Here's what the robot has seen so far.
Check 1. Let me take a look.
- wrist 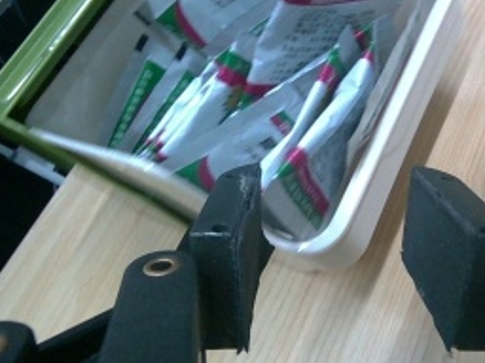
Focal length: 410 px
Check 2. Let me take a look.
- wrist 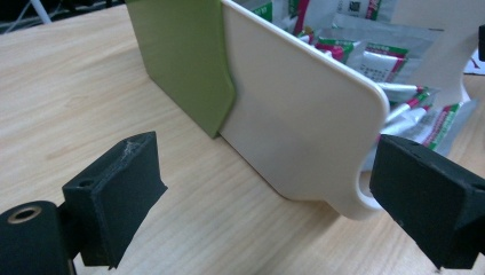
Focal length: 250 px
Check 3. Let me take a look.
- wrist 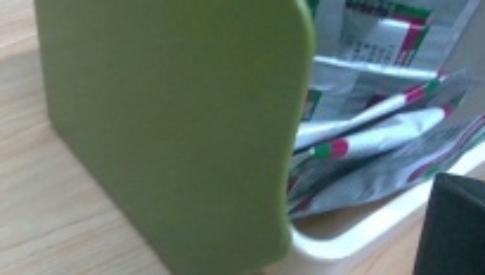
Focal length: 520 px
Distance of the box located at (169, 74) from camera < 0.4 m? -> Yes
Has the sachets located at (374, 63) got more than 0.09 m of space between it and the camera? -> Yes
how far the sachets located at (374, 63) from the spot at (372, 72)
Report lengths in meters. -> 0.020
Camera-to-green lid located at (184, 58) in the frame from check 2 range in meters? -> 0.174
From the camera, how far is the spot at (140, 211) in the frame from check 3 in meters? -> 0.198
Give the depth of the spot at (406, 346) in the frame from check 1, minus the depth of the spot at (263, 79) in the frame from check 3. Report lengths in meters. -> 0.034
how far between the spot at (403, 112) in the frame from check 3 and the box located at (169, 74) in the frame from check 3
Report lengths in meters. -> 0.078
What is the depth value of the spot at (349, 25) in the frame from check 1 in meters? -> 0.170
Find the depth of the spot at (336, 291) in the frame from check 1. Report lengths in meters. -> 0.184
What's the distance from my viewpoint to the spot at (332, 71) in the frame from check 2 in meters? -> 0.081
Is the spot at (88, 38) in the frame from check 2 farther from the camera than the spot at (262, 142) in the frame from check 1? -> Yes
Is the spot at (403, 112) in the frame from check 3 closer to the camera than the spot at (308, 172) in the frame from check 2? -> No
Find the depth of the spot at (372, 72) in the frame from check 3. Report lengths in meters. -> 0.190
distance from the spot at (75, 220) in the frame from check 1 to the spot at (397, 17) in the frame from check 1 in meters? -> 0.361
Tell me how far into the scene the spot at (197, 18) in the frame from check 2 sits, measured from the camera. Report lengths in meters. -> 0.135
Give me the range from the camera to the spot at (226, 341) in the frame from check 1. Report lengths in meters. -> 0.082
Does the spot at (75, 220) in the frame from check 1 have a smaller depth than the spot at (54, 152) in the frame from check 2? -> No
